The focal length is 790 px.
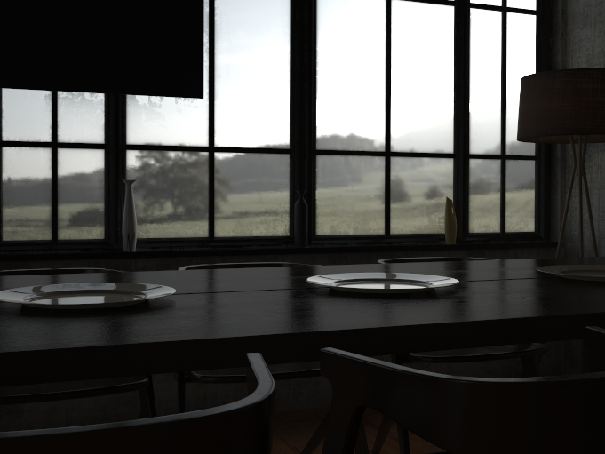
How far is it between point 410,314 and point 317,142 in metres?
2.98

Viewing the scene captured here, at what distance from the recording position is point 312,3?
4887mm

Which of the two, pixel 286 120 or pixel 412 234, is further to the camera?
pixel 412 234

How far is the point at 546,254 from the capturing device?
5531 mm

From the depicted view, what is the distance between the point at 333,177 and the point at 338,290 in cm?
244

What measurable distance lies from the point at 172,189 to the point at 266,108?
0.76m

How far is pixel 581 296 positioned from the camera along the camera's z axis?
2484 millimetres

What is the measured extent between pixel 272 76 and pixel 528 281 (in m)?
2.45

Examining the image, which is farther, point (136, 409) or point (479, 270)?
point (136, 409)

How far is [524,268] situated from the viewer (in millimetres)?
3442

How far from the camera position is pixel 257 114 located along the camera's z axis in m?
4.82

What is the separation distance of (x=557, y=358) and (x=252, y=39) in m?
3.08

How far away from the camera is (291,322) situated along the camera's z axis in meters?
1.95

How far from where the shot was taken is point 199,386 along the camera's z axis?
465 centimetres

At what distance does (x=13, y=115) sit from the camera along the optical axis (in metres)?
4.31

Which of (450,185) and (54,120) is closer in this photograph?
(54,120)

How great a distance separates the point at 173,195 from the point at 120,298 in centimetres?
231

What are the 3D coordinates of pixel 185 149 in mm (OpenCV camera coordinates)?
(-693, -457, 4657)

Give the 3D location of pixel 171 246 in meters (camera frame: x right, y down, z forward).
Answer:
(-0.77, 0.11, 4.62)

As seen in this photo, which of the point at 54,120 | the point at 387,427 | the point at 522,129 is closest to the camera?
the point at 387,427

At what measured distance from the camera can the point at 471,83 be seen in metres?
5.37

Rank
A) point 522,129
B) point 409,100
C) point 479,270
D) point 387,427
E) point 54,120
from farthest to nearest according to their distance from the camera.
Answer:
point 409,100 > point 522,129 > point 54,120 > point 387,427 > point 479,270

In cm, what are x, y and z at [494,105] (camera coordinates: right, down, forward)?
(134, -85, 545)
